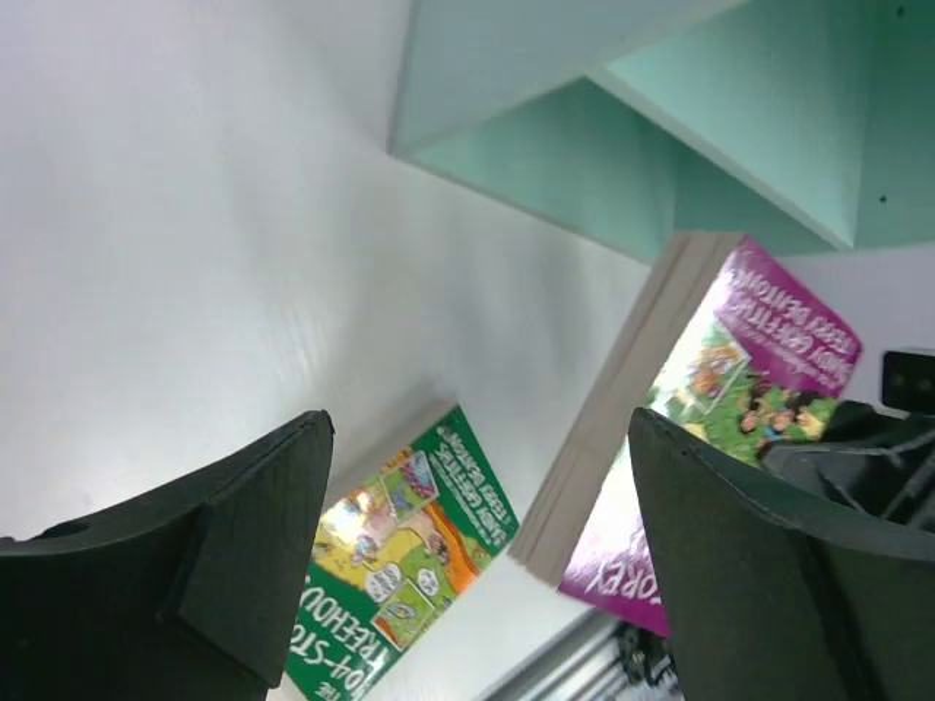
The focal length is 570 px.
1. Give me the side offset to the purple book near (x=754, y=376), measured from the fingertips.
For the purple book near (x=754, y=376): 14.5 centimetres right.
2. to reach the green book near (x=406, y=541) do the jaws go right?
no
3. fingertips to the green book near (x=406, y=541), forward component along the approach axis only?
About 7.7 centimetres, forward only.
4. camera to the purple book near (x=754, y=376) distance pls
Maybe 29.9 centimetres.
